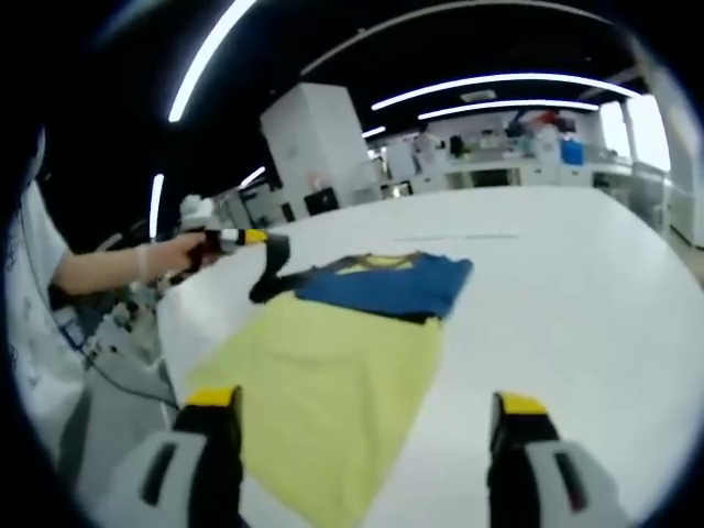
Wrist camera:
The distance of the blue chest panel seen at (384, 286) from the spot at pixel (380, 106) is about 5273 mm.
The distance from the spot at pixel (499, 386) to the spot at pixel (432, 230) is 465 mm.
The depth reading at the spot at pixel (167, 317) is 693 mm.
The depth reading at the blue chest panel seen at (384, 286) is 373 mm.
